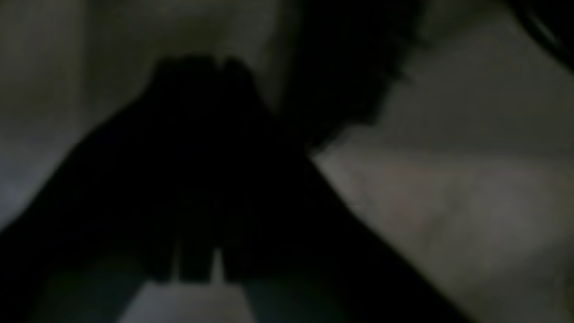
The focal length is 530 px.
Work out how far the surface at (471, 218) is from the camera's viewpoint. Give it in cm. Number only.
102.0
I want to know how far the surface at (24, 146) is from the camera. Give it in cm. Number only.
75.8
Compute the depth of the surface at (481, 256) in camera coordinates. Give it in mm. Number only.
1082
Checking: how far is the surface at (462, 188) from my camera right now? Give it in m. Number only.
0.974
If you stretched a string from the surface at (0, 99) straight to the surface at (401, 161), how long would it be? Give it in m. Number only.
0.633
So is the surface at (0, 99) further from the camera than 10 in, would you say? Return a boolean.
True
